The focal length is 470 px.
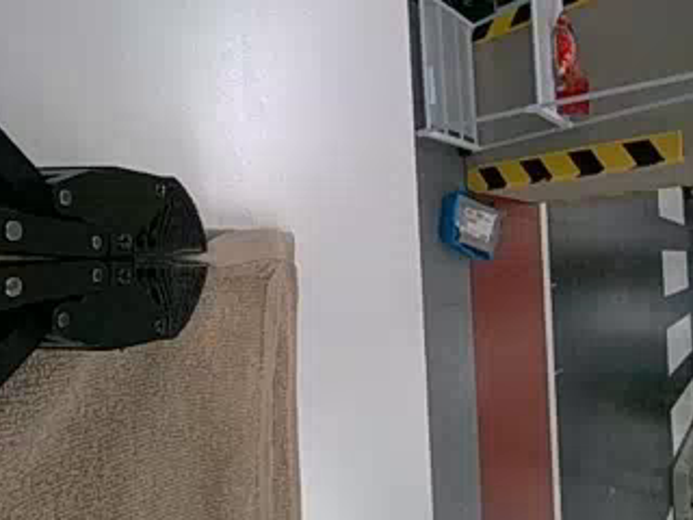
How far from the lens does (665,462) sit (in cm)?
491.2

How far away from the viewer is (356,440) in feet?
0.999

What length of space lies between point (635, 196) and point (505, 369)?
328.5 cm

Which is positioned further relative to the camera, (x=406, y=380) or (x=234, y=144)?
(x=406, y=380)

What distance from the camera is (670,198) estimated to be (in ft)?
19.332

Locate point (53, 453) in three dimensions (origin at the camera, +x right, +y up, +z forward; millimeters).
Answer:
(-111, -73, 180)

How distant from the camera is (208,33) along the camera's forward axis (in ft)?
0.787

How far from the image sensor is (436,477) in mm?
1792

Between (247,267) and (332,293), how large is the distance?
0.231ft

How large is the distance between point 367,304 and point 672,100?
5.151 ft

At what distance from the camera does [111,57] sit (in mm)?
205

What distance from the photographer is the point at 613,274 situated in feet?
12.482

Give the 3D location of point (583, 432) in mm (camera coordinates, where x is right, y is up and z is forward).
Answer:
(1580, -1148, 3050)

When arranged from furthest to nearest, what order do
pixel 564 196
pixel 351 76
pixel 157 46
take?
pixel 564 196 > pixel 351 76 > pixel 157 46

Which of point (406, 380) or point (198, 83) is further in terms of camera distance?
point (406, 380)

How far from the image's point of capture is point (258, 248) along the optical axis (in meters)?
0.240

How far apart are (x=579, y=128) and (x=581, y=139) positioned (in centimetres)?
4.0

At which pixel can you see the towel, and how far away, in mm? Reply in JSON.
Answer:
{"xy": [165, 423], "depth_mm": 213}
